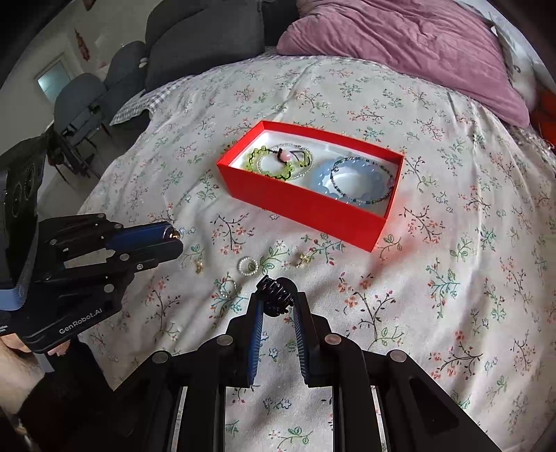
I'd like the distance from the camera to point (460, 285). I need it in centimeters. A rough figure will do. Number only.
16
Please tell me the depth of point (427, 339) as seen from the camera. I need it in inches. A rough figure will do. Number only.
6
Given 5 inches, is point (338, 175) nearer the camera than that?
nope
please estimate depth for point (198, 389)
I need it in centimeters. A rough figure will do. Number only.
5
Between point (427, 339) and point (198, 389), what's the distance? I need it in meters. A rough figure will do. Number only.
0.19
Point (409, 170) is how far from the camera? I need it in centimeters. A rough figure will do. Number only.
23
